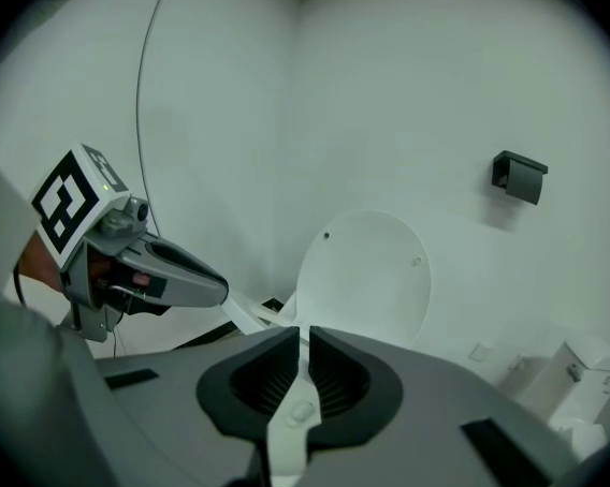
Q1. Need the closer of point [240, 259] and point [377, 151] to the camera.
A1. That would be point [377, 151].

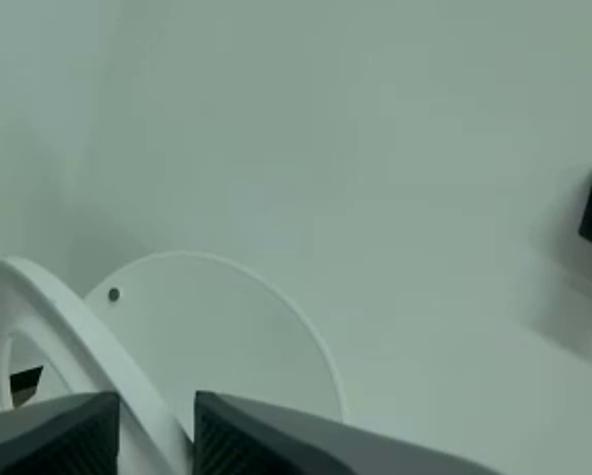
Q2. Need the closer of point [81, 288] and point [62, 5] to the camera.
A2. That would be point [62, 5].

